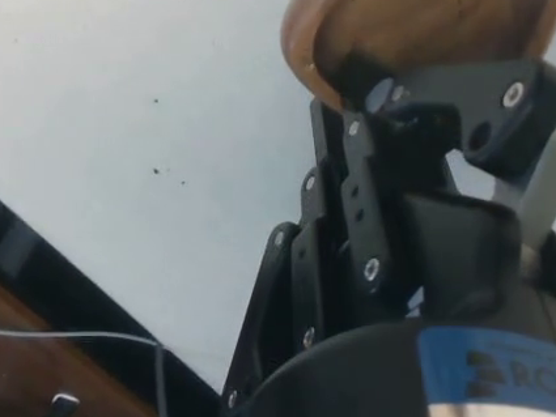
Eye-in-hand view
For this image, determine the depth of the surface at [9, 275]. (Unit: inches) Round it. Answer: 29
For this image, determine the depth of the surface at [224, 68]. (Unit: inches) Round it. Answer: 15
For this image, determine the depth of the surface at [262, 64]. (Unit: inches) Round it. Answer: 15
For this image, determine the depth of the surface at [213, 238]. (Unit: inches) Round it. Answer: 20
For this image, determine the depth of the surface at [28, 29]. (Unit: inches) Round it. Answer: 16
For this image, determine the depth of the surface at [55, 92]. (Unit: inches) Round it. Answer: 17
